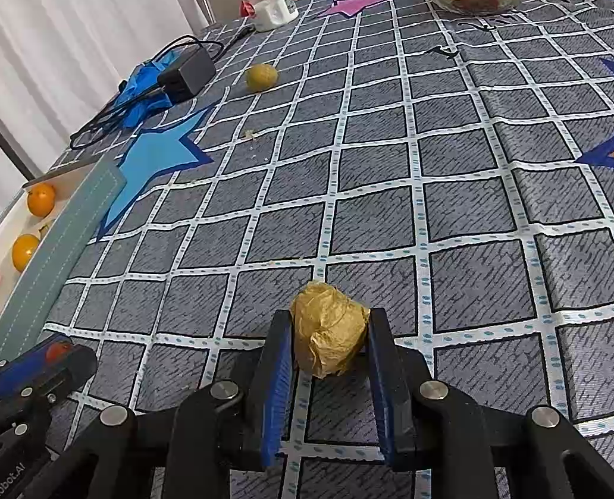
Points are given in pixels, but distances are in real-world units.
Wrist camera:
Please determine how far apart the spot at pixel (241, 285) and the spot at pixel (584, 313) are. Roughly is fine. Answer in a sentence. distance from the spot at pixel (241, 285) to the spot at pixel (584, 313) is roughly 138 mm
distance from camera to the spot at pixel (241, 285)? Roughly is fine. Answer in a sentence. In camera coordinates, the spot at pixel (241, 285) has a depth of 162 mm.
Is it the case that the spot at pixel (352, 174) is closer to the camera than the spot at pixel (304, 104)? Yes
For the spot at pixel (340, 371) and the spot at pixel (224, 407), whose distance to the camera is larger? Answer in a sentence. Given the spot at pixel (340, 371) and the spot at pixel (224, 407), the farther one from the lens is the spot at pixel (340, 371).
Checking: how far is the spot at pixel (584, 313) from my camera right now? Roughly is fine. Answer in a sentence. From where the picture was taken, the spot at pixel (584, 313) is about 96 mm away.
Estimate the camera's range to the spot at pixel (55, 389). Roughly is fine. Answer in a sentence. The camera depth at the spot at pixel (55, 389) is 136 mm.
